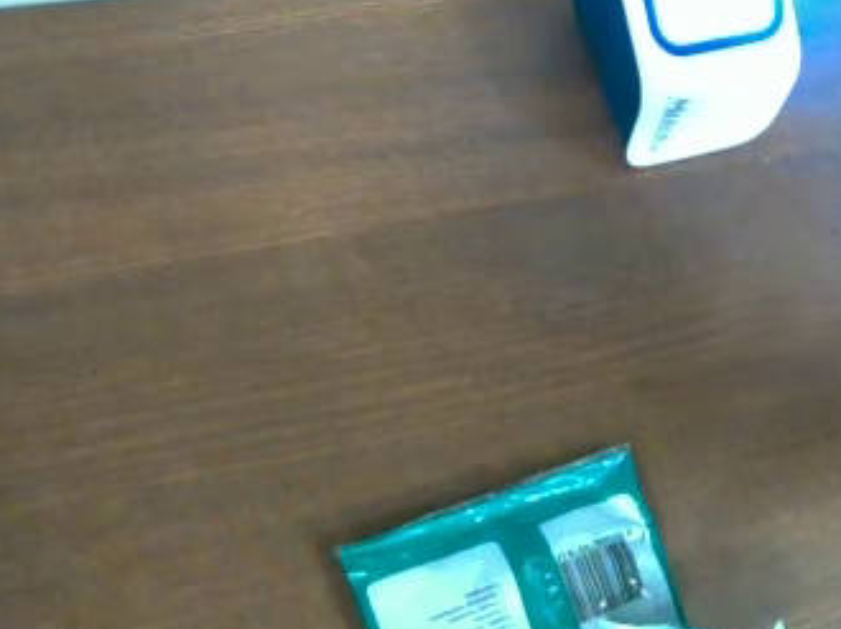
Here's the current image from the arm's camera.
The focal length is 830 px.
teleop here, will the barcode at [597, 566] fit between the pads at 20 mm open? no
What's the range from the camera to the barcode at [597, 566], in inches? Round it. 14
